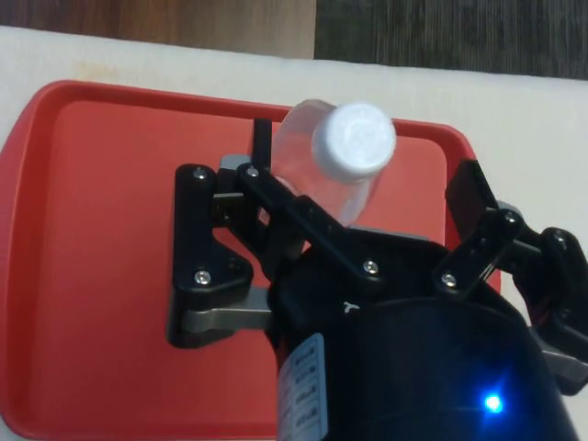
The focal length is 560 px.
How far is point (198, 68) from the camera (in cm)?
45.8
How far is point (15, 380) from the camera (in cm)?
39.6
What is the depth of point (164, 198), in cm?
44.0
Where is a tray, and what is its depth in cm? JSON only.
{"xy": [90, 369], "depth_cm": 41.7}
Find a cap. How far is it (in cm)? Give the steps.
Location: (354, 140)
Endpoints: (324, 172), (383, 113)
Apparent span = sqrt((383 - 324)**2 + (172 - 113)**2) = 83 px
Actual span ~ 3.6 cm
Distance from the camera = focal length * actual span / apparent span = 560 * 3.6 / 83 = 24.3 cm
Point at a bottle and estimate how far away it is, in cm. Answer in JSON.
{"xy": [332, 151], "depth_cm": 23.4}
